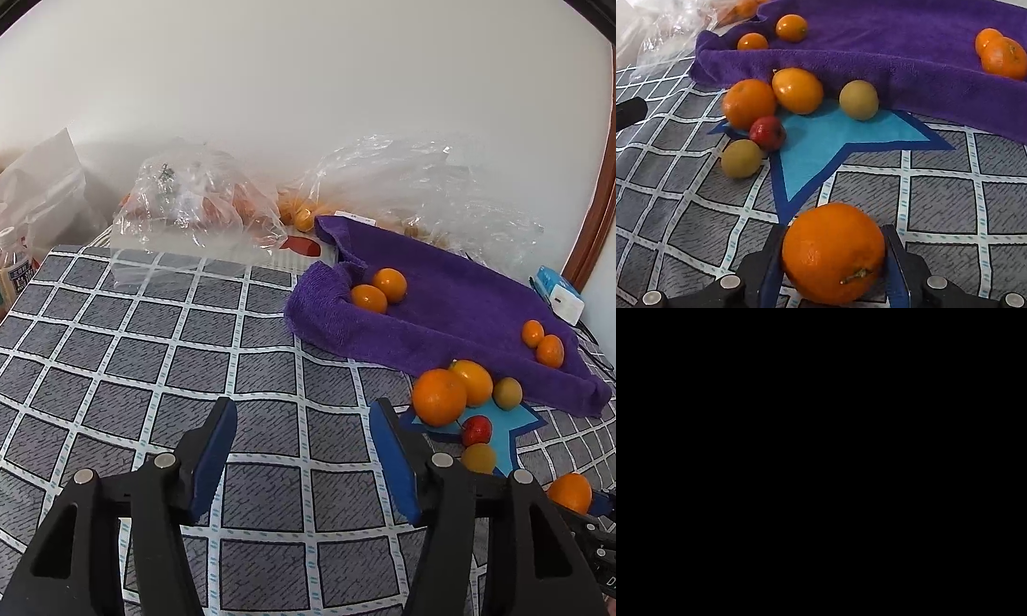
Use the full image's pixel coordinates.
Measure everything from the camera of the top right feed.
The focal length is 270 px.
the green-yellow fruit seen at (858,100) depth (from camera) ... 16.7 cm
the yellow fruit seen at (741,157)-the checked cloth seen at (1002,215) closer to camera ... The checked cloth
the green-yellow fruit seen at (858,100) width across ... 2.6 cm
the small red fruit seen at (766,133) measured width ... 2.2 cm
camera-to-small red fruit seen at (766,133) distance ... 16.1 cm
